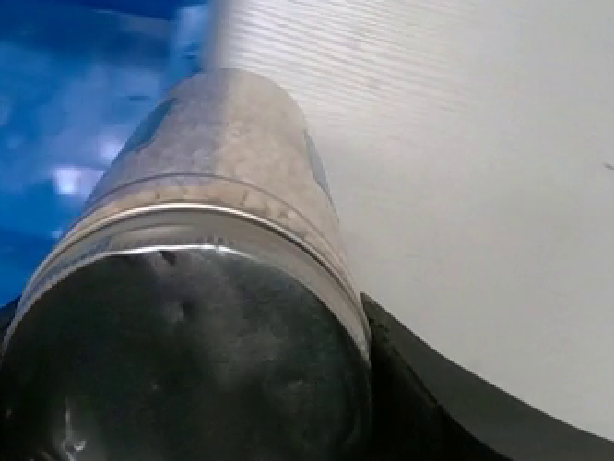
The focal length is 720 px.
I'd like the distance from the camera to the spot at pixel column 552, row 375. Answer in mm. Maybe 391 mm.
Who is nearer to the camera, the spot at pixel column 388, row 354 or the spot at pixel column 117, row 87? It looks like the spot at pixel column 388, row 354 is nearer.
Estimate the distance between the camera and the spot at pixel column 21, row 415. Answer in mm. About 103 mm from the camera.
i need the depth for the spot at pixel column 34, row 37
Answer in mm. Maybe 372 mm.
Depth to the spot at pixel column 353, row 187, please. Answer in mm. Close to 384 mm.
Please report the distance between the lens and the spot at pixel column 41, row 135. Answer in mm. Depth: 374 mm.
